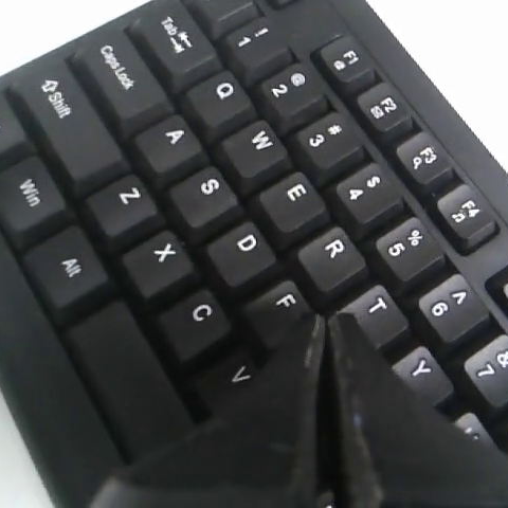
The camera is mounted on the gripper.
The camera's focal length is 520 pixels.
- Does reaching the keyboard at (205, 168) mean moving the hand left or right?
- left
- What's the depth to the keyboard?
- 14.3 centimeters
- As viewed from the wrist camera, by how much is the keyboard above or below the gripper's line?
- up by 4.0 centimeters
